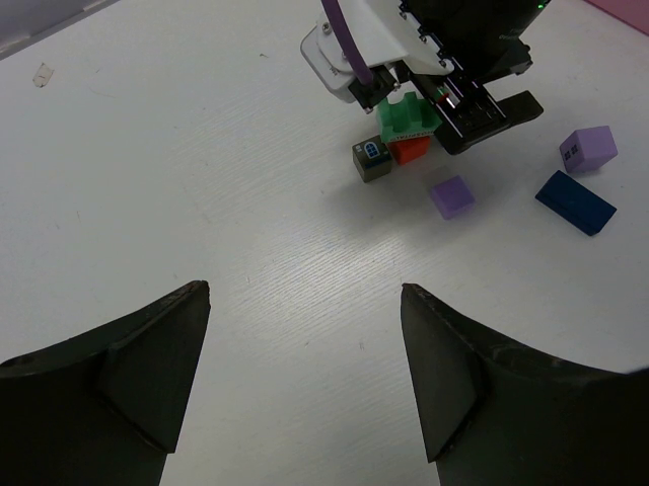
Which way the green stepped block near (411, 118) moves to reach the purple cube near (589, 147), left or right in the image: right.
Vertical direction in the photo, the blue block near (582, 208) to the green stepped block near (411, 118): up.
From the camera's view, relative to the blue block near (582, 208), the green stepped block near (411, 118) is on the left.
